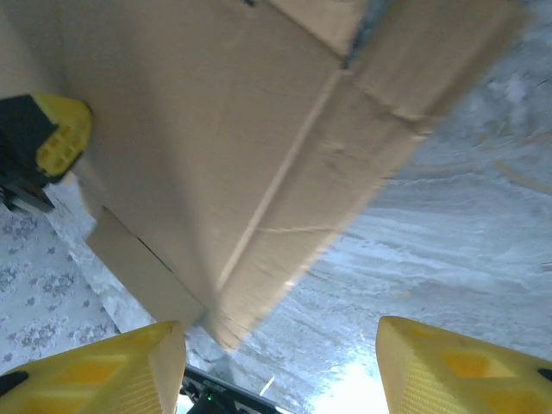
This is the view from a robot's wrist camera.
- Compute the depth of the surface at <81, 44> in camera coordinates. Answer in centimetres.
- 25.3 cm
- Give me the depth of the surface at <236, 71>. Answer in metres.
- 0.180 m
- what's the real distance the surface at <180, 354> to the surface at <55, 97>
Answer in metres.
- 0.267 m
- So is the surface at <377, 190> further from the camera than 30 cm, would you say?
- no
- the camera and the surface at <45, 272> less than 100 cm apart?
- yes
